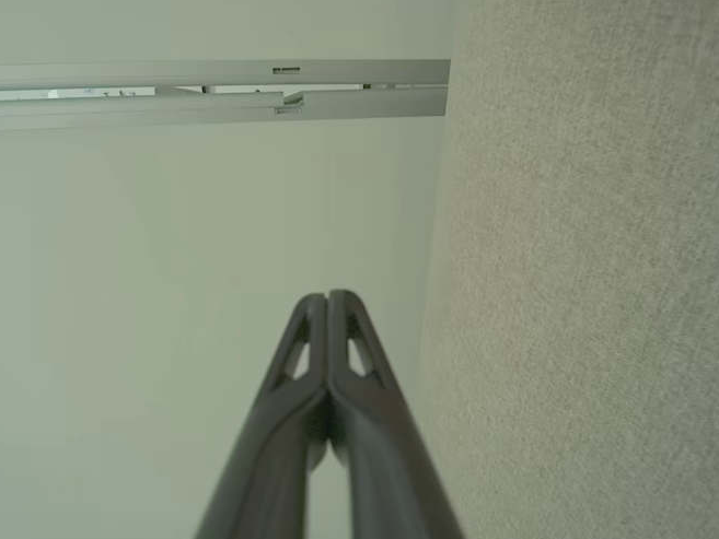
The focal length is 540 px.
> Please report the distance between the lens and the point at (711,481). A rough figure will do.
I'd say 17cm.
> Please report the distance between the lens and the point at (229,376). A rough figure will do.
It's about 91cm away.
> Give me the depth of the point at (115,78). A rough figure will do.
Roughly 66cm.
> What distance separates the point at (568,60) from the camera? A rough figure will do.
Maybe 23cm.
